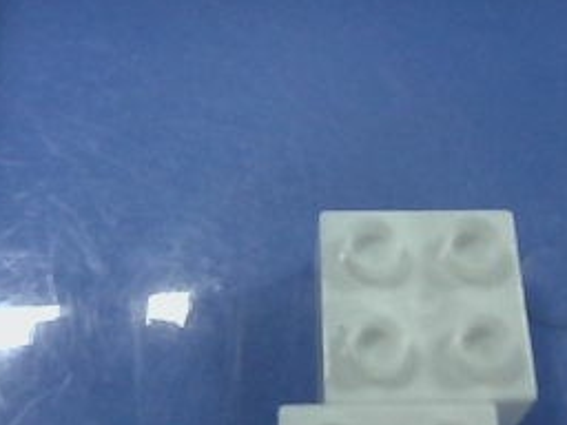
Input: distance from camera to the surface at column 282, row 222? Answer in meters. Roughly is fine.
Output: About 0.19 meters
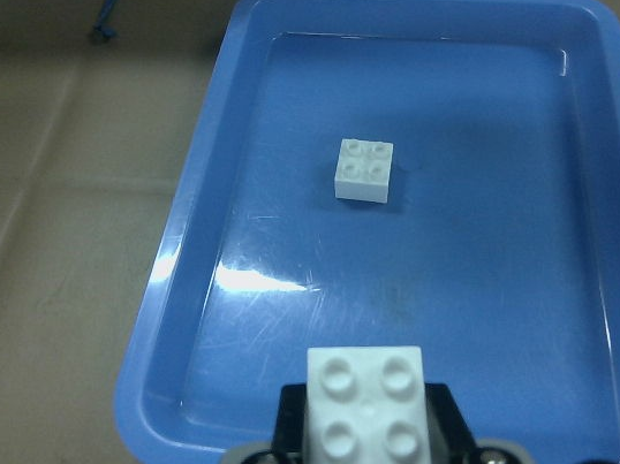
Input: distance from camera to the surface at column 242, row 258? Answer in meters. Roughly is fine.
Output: About 0.32 meters
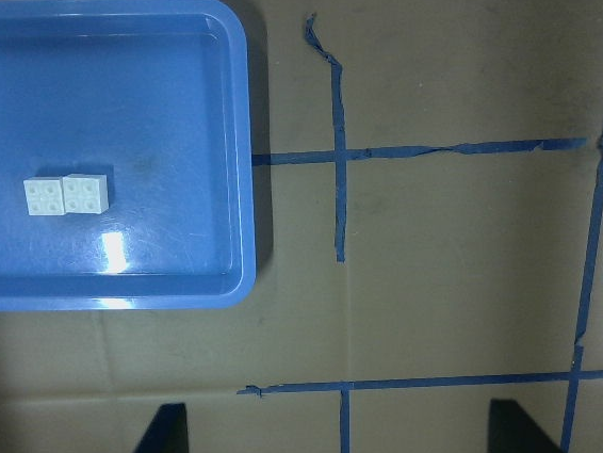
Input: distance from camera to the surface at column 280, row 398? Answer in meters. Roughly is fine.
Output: About 0.52 meters
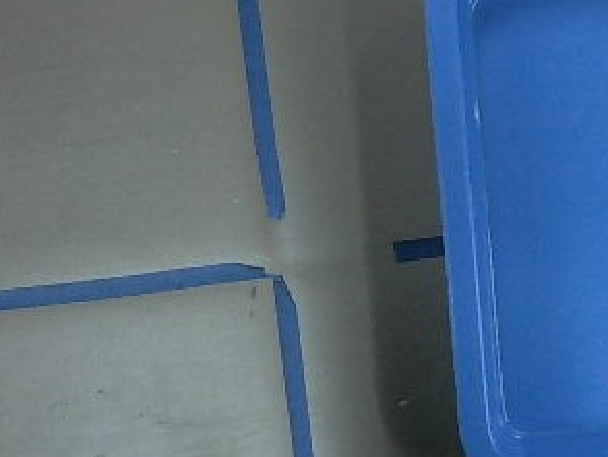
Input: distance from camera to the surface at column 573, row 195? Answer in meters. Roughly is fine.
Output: About 0.46 meters
